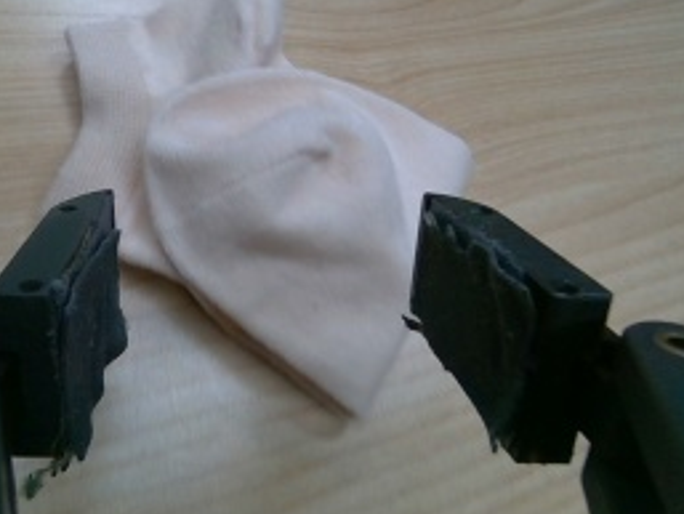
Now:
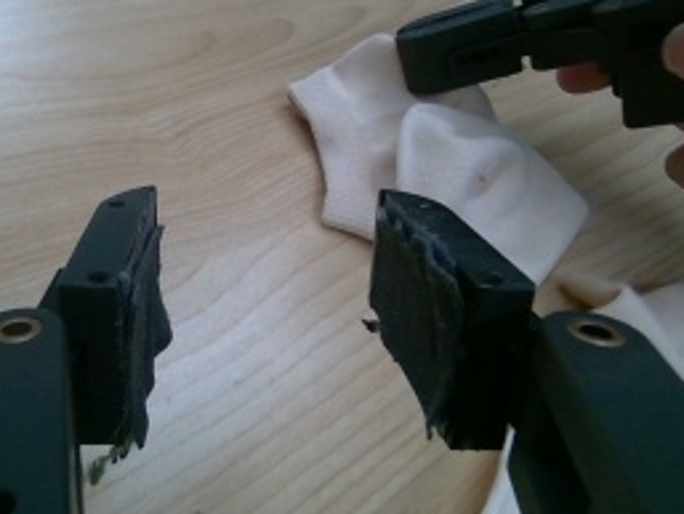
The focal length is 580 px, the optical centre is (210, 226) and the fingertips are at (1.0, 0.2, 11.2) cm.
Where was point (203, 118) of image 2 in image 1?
[421, 70]
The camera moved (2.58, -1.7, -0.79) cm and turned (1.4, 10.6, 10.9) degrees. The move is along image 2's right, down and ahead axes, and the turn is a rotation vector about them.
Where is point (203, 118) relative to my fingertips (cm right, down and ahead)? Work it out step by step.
In image 1: (421, 70)
Lens distortion: small
With the camera's turn undone = (421, 70) rotated by (-1.4, -10.6, -10.9) degrees = (276, 66)
Shift in x = 276 - 203 = 73 px
Pixels from centre = 276 - 210 = 66 px
Depth = (focal length * move right - pixels from centre * move ahead) / shift = (580 * 2.58 - 66 * (-0.79)) / 73 = (1496.4 - (-52.14)) / 73 = 1548.54 / 73 = 21.2 cm
Right of the camera = (x - centre x) * depth / focal length = (203 - 210) * 21.2 / 580 = -0.3 cm
Down from the camera = (y - centre y) * depth / focal length = (118 - 226) * 21.2 / 580 = -3.9 cm
Offset = (right, down, depth) - fingertips = (-0.3, -3.9, 21.2) - (1.0, 0.2, 11.2) = (-1.3, -4.1, 10.0) cm
Would the fingertips close on that exact spot? no
